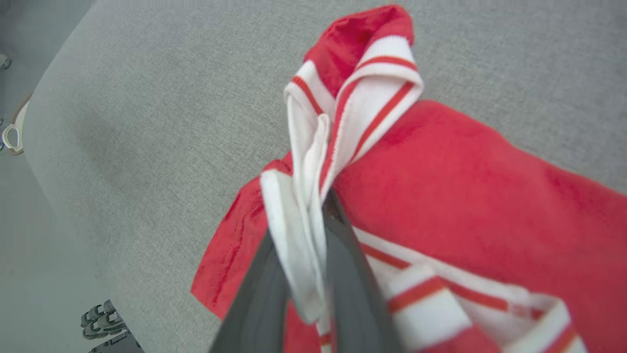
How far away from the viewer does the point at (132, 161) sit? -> Looks like 197mm.
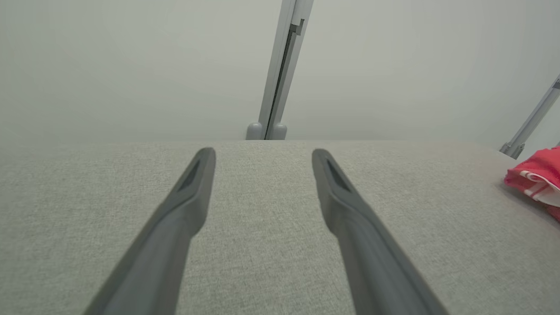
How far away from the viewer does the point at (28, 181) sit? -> Looks like 226mm.
